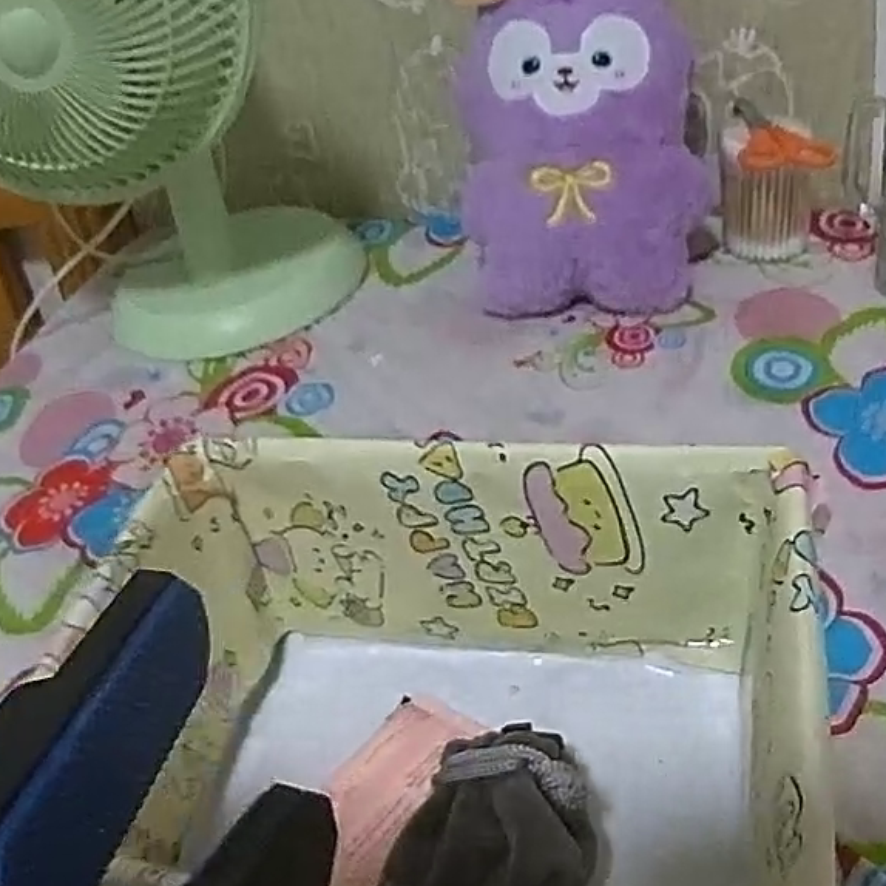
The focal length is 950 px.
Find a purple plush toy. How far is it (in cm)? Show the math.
Pixel: (574, 128)
Opposite edges: (464, 134), (691, 121)
Size in the image = √((691 − 464)² + (134 − 121)²) = 227 px
True size ≈ 12.9 cm
Depth = focal length × true size ÷ size in the image = 950 × 12.9 ÷ 227 = 54.0 cm
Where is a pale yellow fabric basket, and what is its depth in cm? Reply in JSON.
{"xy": [791, 693], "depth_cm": 19.8}
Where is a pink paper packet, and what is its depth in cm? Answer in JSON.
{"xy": [382, 777], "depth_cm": 26.7}
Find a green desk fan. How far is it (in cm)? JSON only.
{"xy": [81, 62], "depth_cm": 39.8}
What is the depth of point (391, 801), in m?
0.259
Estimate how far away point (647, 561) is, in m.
0.284
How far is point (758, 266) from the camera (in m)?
0.565
